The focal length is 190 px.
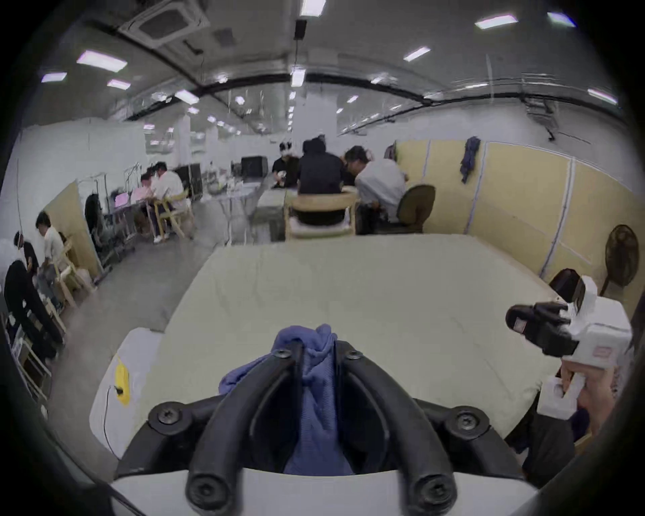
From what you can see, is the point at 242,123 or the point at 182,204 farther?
the point at 242,123

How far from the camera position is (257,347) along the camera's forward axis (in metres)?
0.483

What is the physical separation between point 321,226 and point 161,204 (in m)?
2.564

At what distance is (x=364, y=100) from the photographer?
575.2cm

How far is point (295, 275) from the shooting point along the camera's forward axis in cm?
79.0

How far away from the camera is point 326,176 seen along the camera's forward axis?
4.211 ft

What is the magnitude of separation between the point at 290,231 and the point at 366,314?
949 mm

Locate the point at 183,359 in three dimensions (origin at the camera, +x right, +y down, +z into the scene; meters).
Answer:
(-0.401, 0.289, 0.405)

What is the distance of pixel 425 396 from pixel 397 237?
98.1cm

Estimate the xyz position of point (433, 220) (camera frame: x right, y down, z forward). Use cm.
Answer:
(148.0, -51.5, 226.2)

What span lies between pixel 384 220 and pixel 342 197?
0.738 m

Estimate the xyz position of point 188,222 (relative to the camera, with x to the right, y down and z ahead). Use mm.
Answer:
(-2519, -689, 2979)

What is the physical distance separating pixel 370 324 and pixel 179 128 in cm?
828.4

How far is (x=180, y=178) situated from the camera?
4.475 metres

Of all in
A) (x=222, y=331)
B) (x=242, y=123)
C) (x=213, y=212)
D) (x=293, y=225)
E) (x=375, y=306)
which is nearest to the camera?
(x=222, y=331)

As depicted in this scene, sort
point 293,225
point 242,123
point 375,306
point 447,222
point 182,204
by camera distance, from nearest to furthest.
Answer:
point 375,306 → point 293,225 → point 447,222 → point 182,204 → point 242,123

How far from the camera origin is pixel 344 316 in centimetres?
59.4

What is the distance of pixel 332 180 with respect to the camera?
129.2 cm

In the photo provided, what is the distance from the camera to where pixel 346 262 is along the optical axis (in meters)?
0.885

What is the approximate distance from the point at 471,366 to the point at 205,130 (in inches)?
340.65

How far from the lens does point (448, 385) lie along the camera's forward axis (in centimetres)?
35.4

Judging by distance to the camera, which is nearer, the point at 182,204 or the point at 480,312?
the point at 480,312

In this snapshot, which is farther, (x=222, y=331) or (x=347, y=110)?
(x=347, y=110)
